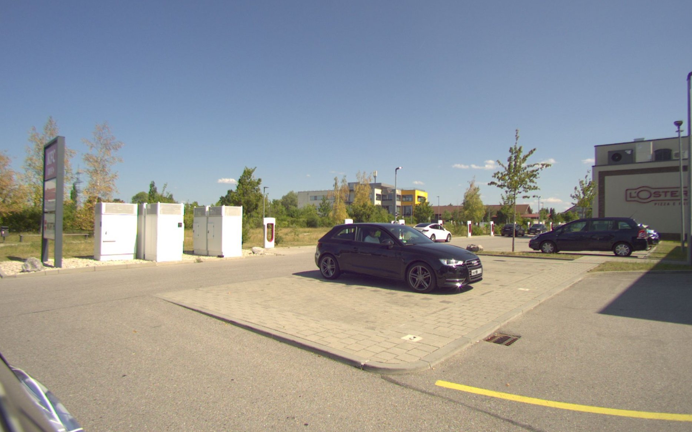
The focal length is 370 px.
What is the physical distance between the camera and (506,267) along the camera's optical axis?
1198 centimetres

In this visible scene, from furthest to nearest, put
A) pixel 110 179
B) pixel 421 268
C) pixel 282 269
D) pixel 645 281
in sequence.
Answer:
pixel 110 179 → pixel 282 269 → pixel 645 281 → pixel 421 268

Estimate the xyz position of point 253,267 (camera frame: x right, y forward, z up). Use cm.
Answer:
(-325, 1295, -174)

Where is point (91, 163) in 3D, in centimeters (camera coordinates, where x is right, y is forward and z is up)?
(-2080, 2976, 416)

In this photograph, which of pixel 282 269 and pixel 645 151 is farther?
pixel 645 151

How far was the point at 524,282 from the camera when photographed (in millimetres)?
8528

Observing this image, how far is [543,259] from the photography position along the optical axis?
48.4 ft

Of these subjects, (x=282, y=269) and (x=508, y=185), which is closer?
(x=282, y=269)

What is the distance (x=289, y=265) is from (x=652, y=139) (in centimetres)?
4067

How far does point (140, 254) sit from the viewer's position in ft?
50.0

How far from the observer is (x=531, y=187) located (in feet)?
54.7

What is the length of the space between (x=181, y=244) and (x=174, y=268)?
1.93 m

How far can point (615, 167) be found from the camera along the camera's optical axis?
35662 millimetres

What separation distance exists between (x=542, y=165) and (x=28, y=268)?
19.4m

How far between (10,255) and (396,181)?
978 inches

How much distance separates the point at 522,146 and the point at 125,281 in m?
16.0

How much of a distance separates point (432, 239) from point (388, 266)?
5.70 ft

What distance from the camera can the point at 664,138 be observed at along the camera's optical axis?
1418 inches

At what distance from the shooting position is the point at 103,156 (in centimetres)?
2906

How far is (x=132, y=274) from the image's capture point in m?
11.3

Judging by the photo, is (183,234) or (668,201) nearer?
(183,234)

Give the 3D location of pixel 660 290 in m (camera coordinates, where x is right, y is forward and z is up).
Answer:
(6.49, 7.78, -1.49)

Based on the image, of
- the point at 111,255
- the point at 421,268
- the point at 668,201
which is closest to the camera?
the point at 421,268
